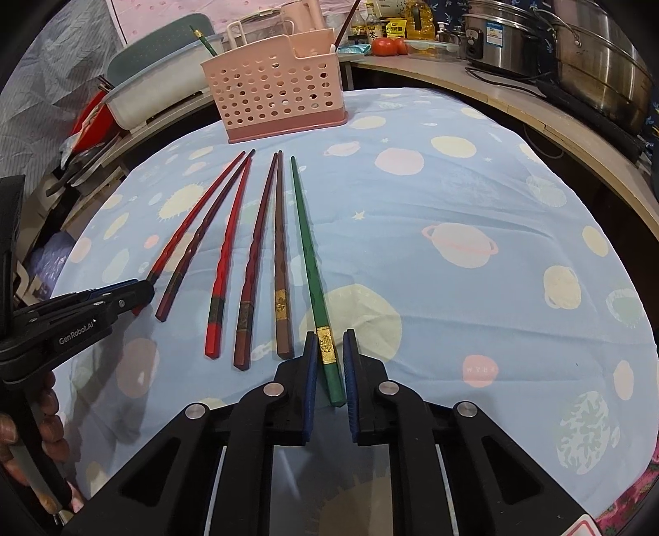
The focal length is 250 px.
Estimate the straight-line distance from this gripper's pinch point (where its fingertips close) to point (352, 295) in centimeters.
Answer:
3.2

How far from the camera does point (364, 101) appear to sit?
0.364 meters

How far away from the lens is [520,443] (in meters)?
0.078

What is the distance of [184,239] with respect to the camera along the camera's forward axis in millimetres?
208

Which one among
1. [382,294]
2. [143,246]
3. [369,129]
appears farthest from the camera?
[369,129]

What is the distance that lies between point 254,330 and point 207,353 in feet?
0.104

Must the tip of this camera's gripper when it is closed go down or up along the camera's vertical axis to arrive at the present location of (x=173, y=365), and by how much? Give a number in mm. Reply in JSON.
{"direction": "down", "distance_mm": 20}

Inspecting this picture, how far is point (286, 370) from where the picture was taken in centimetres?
8.8

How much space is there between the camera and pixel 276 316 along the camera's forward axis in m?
0.139

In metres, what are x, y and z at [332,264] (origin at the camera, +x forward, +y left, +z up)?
(0.161, -0.001, 0.008)

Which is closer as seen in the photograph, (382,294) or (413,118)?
(382,294)

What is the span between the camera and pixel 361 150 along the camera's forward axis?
0.804 ft

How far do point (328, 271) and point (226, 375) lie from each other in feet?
0.284

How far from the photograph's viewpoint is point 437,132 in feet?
0.852

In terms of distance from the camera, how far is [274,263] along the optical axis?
164 millimetres

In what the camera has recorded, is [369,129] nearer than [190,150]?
Yes

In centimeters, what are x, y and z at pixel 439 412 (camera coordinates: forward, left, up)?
(6.6, -3.3, -4.2)

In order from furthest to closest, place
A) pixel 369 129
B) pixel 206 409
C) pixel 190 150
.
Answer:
pixel 190 150 → pixel 369 129 → pixel 206 409

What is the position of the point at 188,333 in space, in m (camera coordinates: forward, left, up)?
(0.146, 0.094, -0.037)

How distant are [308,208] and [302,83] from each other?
207 millimetres

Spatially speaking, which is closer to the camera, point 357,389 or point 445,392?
point 357,389

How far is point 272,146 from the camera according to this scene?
0.293 meters

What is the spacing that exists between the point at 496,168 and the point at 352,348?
0.772 ft

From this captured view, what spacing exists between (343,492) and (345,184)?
0.217 m

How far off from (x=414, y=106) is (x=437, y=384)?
0.400m

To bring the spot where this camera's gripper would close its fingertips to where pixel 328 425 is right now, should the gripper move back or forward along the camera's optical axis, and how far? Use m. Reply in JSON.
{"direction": "back", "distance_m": 0.025}

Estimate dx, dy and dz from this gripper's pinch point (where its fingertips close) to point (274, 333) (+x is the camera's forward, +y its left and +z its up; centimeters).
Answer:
(0.8, 3.3, 0.5)
